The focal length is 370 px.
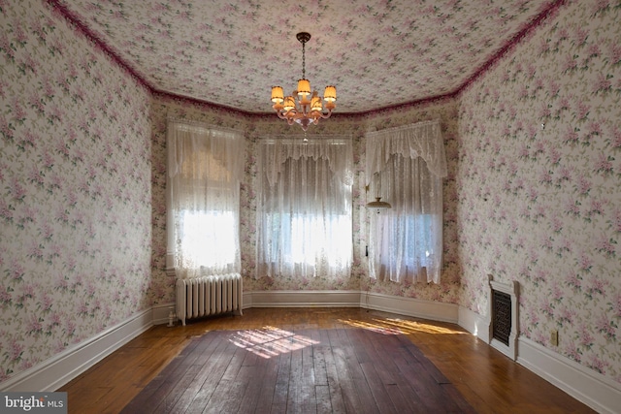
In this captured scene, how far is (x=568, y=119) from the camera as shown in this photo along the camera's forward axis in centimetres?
307

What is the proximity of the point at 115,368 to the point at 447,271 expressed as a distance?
4.25m

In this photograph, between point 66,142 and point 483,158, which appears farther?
point 483,158

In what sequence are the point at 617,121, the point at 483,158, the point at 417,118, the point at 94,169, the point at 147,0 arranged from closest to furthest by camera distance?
the point at 617,121, the point at 147,0, the point at 94,169, the point at 483,158, the point at 417,118

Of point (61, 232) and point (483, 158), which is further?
point (483, 158)

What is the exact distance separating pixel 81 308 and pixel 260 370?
1.80 meters

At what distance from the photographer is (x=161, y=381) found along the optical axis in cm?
328

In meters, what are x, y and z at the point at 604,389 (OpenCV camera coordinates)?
(2.14, 1.32, 2.71)

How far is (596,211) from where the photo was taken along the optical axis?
2.78 metres

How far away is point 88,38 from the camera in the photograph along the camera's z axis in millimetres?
3648

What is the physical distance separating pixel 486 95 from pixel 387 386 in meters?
3.42

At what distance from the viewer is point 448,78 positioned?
472 centimetres

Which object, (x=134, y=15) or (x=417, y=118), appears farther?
(x=417, y=118)

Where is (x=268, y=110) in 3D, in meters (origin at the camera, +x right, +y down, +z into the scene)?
(-0.68, -1.55, 5.96)

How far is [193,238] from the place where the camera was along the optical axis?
533cm

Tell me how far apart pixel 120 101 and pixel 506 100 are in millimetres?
4302

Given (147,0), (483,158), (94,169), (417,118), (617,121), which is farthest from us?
(417,118)

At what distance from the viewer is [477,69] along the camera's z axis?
14.6 ft

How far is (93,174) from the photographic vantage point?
3.76m

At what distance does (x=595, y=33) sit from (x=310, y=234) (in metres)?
4.27

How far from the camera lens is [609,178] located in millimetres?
2666

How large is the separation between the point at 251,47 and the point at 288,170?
2500mm

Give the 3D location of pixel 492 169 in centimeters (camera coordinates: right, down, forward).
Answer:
(210, -44, 430)
